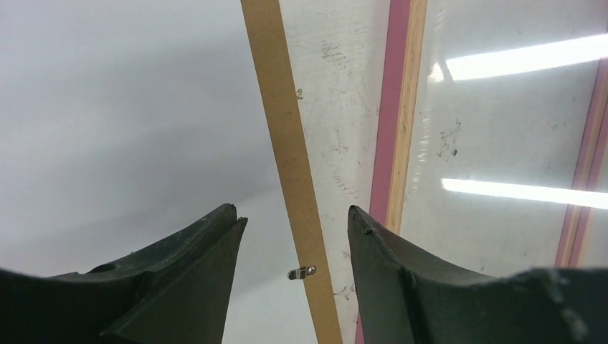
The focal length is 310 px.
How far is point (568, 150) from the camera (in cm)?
36.7
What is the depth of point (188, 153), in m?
0.179
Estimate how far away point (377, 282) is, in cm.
8.8
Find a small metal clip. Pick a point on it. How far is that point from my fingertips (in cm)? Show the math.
Where the fingertips would meet: pixel (291, 211), depth ≈ 14.9 cm
Small metal clip: pixel (298, 274), depth ≈ 22.6 cm
Forward = object depth − fingertip depth = 22.6 − 14.9 = 7.7 cm
Right of the fingertips ≈ 0.2 cm
Down from the fingertips ≈ 5.5 cm
Distance = √(forward² + right² + down²) = √(7.7² + 0.2² + 5.5²) = 9.5 cm
